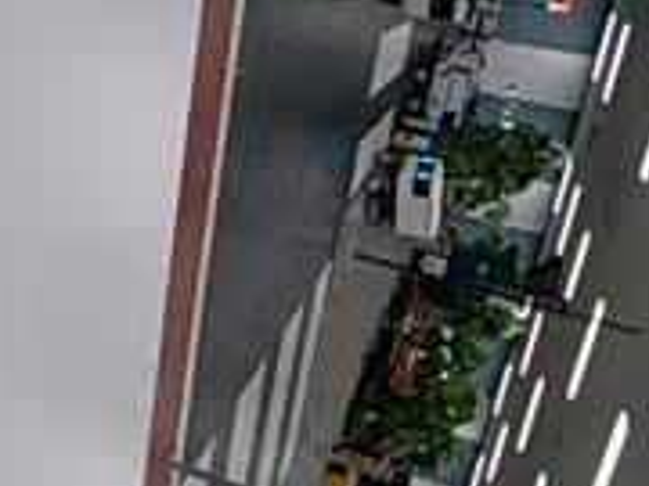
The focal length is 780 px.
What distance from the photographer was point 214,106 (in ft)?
10.269

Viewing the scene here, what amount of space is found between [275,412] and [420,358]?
19.510 ft

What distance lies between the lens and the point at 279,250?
16.215 ft

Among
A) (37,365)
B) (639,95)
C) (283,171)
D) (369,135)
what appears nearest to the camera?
(37,365)

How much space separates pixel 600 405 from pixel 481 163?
306.5cm

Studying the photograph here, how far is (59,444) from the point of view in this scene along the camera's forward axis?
50.1 centimetres

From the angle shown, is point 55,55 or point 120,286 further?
point 120,286

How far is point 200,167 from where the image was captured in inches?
125.35

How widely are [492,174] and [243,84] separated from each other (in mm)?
6503

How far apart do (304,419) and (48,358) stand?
7.221 meters

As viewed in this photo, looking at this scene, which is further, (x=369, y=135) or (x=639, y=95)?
(x=639, y=95)

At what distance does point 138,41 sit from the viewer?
459 mm

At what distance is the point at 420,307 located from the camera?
1197.3cm

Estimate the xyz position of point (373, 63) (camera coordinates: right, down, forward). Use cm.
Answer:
(39.3, -151.7, 657.4)

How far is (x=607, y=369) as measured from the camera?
792.4cm

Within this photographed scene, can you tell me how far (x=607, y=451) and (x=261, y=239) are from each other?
4334 millimetres

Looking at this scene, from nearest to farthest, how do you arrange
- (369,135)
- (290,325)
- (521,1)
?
(290,325), (369,135), (521,1)

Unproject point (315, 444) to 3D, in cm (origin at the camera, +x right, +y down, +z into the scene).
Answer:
(-12.7, 219.1, 869.7)

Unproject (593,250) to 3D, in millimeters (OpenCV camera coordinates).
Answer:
(3297, 73, 10184)

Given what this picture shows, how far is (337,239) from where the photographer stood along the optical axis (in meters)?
7.034

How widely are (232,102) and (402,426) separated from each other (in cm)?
856.3

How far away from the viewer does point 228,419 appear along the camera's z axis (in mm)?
4733
